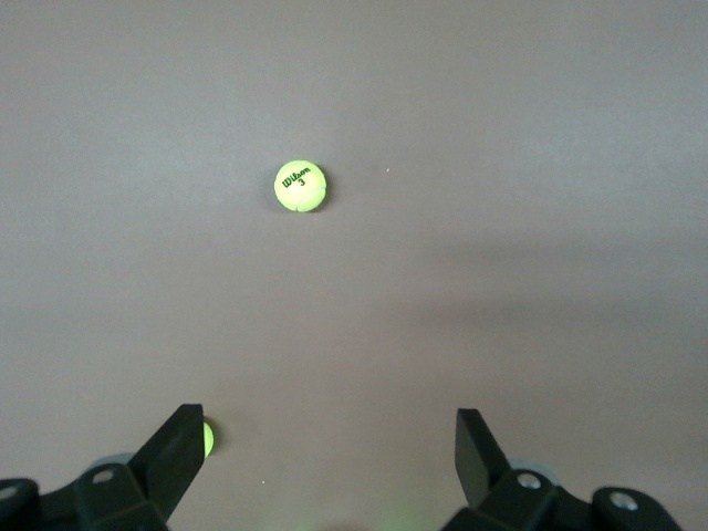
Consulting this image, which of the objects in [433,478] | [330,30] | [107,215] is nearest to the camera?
[330,30]

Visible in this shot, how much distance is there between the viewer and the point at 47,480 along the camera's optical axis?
69.9cm

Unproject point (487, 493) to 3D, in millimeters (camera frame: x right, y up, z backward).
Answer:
(36, -61, -117)

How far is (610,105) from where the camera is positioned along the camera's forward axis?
0.592 metres

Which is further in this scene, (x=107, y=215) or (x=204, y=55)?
(x=107, y=215)

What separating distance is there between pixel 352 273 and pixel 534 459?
0.419 metres

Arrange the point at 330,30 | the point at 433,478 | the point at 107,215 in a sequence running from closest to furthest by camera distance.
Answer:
the point at 330,30 → the point at 107,215 → the point at 433,478

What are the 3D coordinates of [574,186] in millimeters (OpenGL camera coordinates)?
(311, 120, -610)

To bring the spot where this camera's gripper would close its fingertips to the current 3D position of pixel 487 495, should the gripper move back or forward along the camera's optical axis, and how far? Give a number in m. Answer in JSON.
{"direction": "back", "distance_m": 0.048}

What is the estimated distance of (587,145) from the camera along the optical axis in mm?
601

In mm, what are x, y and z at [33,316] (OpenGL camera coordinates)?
(-498, -72, -653)

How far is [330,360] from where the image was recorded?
658 mm

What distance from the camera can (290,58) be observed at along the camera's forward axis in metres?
0.588

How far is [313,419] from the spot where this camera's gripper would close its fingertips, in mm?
543

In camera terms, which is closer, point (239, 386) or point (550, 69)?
point (550, 69)

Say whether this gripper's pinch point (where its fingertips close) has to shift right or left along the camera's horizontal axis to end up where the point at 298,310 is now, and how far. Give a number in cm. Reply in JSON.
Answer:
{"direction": "left", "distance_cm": 7.9}

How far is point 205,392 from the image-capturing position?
0.671 metres

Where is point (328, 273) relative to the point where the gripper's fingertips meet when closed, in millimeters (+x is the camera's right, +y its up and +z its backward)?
(-33, 57, -472)

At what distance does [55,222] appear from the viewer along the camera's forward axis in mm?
629

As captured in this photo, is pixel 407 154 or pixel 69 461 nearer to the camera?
pixel 407 154

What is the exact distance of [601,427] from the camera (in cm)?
67.0

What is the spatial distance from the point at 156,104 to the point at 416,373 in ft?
1.790

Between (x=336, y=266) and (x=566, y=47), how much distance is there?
439 mm

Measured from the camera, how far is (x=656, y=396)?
66.0cm

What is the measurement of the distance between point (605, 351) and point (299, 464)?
0.511 metres

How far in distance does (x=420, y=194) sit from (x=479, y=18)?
247mm

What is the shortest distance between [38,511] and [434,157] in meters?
0.580
